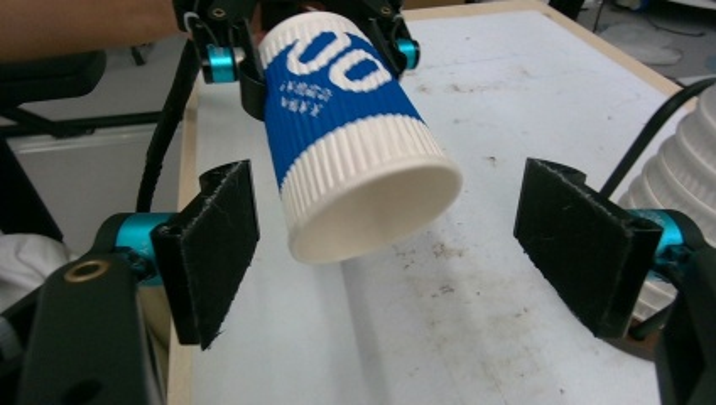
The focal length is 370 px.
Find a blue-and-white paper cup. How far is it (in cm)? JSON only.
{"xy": [368, 178], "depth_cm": 11.2}
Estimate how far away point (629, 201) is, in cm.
20.6
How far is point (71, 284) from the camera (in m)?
0.061
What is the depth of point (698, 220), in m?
0.169
